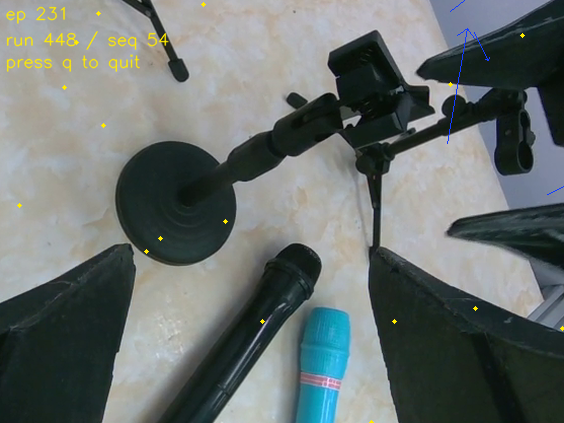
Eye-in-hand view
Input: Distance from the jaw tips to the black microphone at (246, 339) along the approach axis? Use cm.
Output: 6.4 cm
